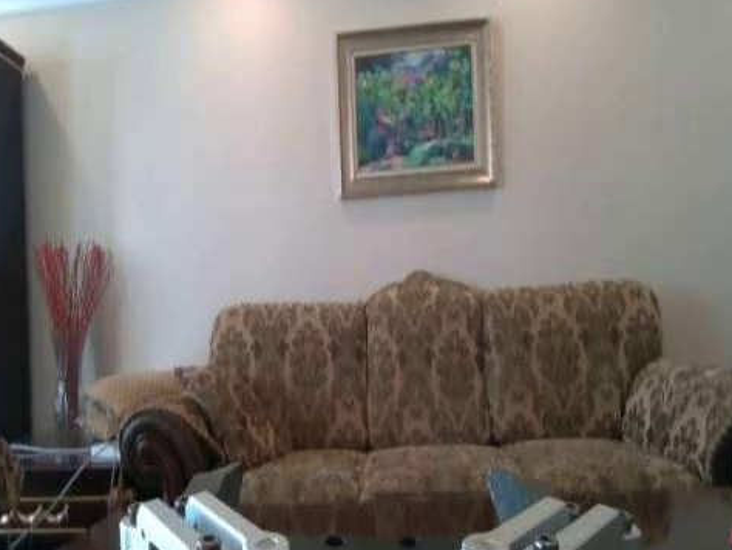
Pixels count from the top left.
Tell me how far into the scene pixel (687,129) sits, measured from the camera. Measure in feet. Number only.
8.5
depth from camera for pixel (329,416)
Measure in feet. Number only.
7.2
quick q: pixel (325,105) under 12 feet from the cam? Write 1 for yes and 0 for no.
1
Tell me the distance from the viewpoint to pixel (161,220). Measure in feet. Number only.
8.8
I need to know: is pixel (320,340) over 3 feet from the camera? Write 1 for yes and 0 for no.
1
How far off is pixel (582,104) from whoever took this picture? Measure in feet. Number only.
8.6
